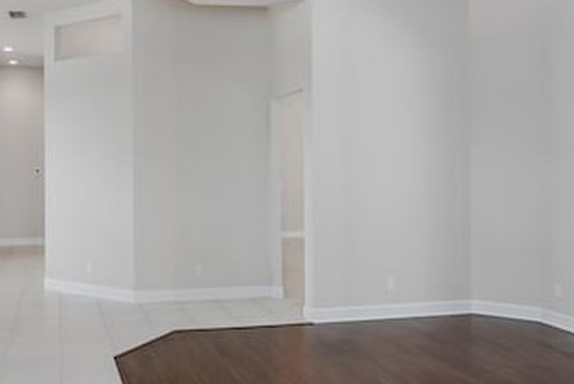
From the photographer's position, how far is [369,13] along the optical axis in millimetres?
6135

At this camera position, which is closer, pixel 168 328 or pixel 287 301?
pixel 168 328

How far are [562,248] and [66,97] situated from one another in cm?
527

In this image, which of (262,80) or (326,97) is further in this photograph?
(262,80)

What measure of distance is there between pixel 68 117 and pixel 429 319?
4.39 m

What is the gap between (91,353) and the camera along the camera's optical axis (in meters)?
4.86

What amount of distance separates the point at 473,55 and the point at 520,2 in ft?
2.00

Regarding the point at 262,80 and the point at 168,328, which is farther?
the point at 262,80

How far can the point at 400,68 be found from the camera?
247 inches

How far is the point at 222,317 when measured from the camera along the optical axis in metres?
6.17

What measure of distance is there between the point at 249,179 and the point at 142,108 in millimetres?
1434

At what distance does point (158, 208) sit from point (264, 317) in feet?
5.33

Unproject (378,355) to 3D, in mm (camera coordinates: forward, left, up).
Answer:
(5117, -682, -1258)

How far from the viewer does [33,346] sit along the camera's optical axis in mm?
4950

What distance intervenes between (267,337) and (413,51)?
3.05 m

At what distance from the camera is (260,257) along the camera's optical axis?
23.4ft

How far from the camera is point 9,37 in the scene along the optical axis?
8.18 m

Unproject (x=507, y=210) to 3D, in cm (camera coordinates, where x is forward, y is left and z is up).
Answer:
(637, -204, -16)

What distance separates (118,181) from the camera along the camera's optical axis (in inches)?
263

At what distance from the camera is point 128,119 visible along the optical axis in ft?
21.7

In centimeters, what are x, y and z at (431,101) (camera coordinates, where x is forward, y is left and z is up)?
(636, -137, 89)
